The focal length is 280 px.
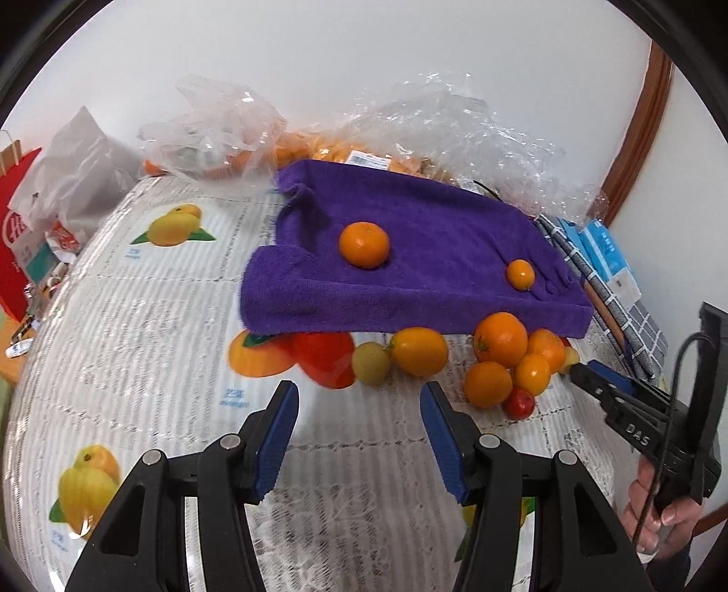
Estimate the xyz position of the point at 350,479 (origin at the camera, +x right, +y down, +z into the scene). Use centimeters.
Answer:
(-0.5, 8.7, 13.1)

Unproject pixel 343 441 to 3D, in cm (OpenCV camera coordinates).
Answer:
(-0.9, 7.0, 14.5)

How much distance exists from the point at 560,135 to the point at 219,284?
2.208 ft

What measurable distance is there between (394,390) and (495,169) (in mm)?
449

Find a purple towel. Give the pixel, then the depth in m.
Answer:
(432,237), 0.293 m

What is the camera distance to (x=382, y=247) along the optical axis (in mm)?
219

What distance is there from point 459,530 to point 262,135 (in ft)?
1.078

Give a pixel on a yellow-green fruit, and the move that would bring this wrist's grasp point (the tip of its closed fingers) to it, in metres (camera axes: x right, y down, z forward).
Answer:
[371,363], offset (0.007, -0.007, 0.030)

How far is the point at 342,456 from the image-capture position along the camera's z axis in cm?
13.8

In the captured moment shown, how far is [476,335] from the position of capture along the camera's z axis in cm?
19.6

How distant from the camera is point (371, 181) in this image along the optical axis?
0.308 meters

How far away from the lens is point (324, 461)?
13.5 centimetres

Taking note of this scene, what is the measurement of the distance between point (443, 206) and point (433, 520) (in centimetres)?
34.9

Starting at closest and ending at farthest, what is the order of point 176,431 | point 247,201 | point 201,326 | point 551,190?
point 176,431 → point 201,326 → point 247,201 → point 551,190

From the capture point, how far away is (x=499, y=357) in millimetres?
179

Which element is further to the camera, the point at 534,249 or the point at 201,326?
the point at 534,249

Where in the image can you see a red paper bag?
(18, 228)

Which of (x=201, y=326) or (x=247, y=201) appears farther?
(x=247, y=201)

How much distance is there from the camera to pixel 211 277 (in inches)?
7.66

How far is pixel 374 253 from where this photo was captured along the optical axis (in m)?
0.216

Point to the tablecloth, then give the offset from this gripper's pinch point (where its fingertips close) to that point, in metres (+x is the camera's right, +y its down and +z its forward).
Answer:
(137, 319), offset (-0.160, -0.032, 0.024)
